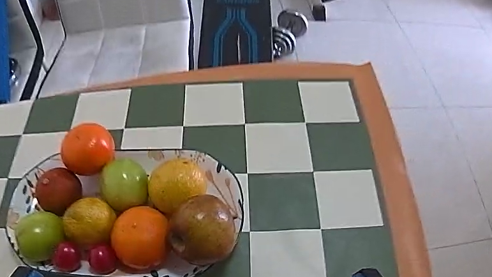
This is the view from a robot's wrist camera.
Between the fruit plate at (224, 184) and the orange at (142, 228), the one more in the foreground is the orange.
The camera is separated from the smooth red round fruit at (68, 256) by 38.6 cm.
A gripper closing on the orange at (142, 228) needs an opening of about 5.6 cm.
